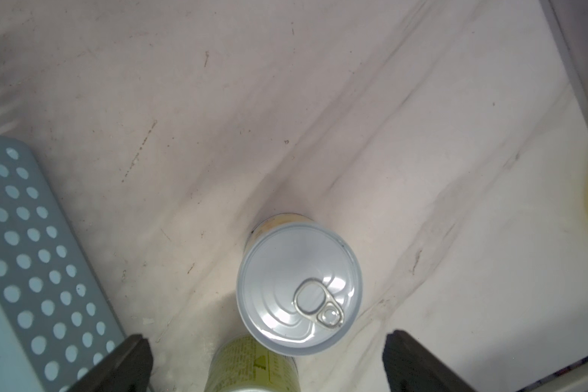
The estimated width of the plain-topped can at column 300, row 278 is 7 centimetres.
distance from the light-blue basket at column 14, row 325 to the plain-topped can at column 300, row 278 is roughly 15 centimetres
